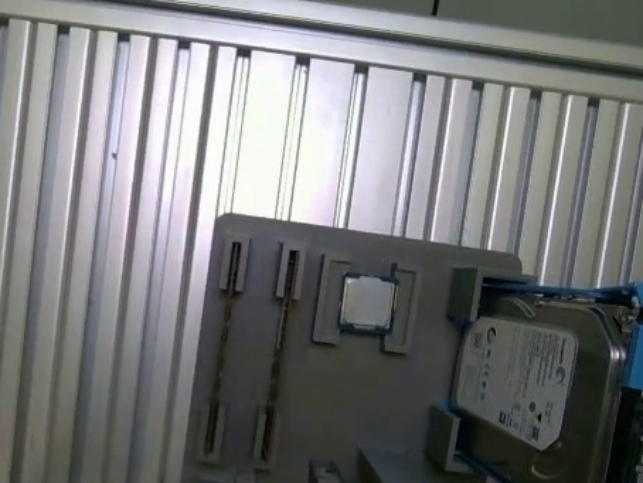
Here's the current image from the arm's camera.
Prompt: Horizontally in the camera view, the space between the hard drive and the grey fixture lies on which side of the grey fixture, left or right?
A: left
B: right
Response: B

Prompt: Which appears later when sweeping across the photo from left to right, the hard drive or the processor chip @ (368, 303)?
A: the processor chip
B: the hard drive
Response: B

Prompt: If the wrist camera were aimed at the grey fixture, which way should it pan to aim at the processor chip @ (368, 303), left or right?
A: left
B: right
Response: B

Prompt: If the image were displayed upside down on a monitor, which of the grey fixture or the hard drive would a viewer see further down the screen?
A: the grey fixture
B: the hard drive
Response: A

